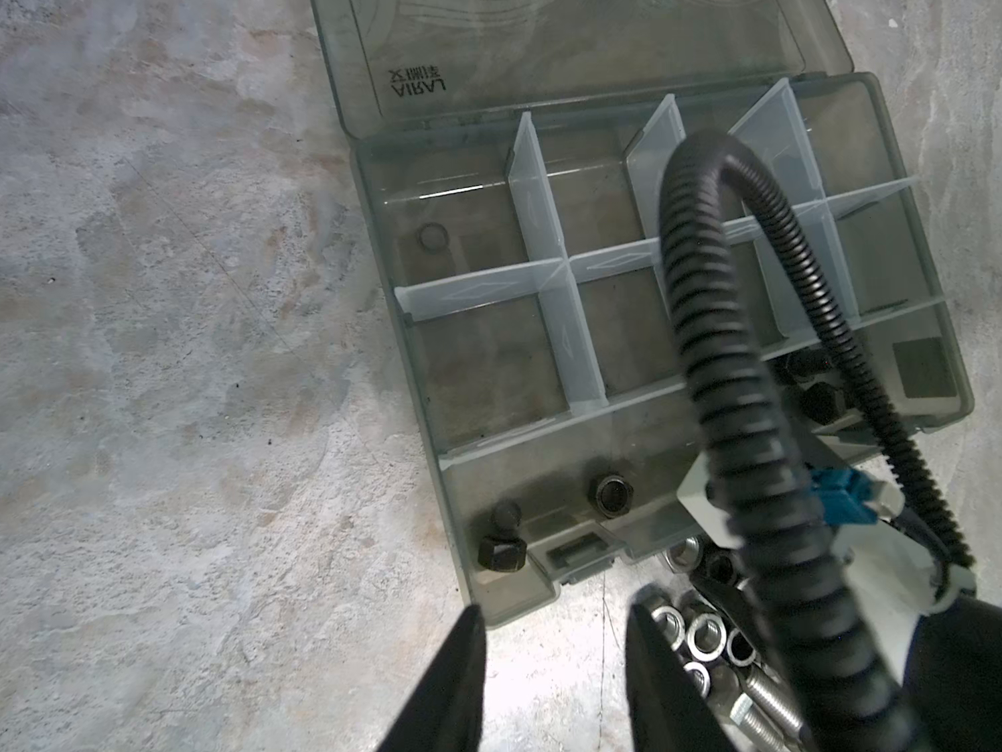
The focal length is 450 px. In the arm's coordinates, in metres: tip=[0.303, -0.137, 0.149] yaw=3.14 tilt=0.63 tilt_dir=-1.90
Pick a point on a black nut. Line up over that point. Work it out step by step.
Black nut: pixel (504, 553)
Going straight down, the gripper lands at: (486, 513)
Offset right in the picture ~ 0.006 m
Offset up in the picture ~ -0.014 m
Picture right, in the arm's axes = (cos(yaw), sin(yaw)) = (cos(3.14), sin(3.14)) = (-1.000, 0.002)
Picture up, in the arm's axes = (-sin(yaw), cos(yaw)) = (-0.002, -1.000)
Move = offset right * picture right + offset up * picture up = 0.006 * (-1.000, 0.002) + (-0.014) * (-0.002, -1.000) = (-0.006, 0.014) m
New position = tip + move = (0.303, -0.137) + (-0.006, 0.014) = (0.297, -0.123) m
Distance to move = sqrt((-0.006)**2 + 0.014**2) = 0.015 m
Already lined up (within 0.02 m)? 0.015 < 0.02, so yes
